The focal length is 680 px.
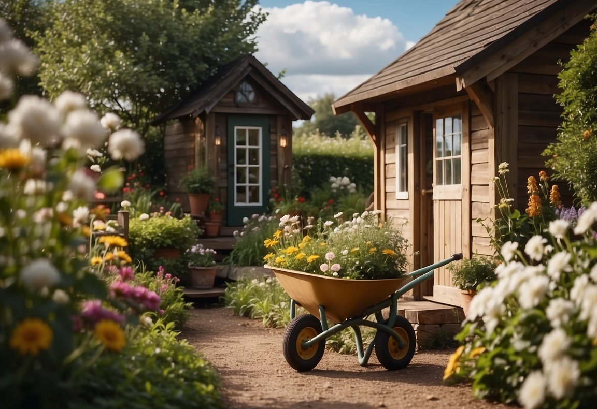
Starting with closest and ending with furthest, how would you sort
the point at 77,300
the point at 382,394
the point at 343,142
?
the point at 77,300
the point at 382,394
the point at 343,142

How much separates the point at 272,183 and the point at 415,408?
31.7 ft

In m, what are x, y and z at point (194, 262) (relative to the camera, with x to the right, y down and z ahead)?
(-1.60, 0.89, 10.53)

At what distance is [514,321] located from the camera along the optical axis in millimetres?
3658

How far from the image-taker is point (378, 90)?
818 cm

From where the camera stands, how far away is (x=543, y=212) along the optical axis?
21.3 ft

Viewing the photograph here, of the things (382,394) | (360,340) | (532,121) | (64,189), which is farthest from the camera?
(532,121)

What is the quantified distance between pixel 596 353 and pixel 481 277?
350cm

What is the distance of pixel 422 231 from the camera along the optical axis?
8.40m

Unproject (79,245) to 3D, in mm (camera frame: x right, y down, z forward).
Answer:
(-984, 182, 3072)

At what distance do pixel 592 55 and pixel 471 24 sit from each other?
2.35 m

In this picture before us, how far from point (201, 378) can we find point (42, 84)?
41.3 ft

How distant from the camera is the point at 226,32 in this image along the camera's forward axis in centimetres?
1690

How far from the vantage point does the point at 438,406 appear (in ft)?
14.2

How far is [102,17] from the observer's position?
1518 centimetres

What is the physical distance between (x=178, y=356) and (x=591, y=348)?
2499mm

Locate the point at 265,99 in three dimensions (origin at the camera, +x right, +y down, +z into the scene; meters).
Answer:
(-0.67, -2.10, 13.64)

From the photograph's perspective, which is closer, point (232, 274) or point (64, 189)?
point (64, 189)

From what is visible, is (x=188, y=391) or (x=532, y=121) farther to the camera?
(x=532, y=121)

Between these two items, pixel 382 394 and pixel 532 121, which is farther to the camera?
pixel 532 121

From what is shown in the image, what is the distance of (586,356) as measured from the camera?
3.19 m

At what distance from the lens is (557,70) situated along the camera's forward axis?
23.3 ft

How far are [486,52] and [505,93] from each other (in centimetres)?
54
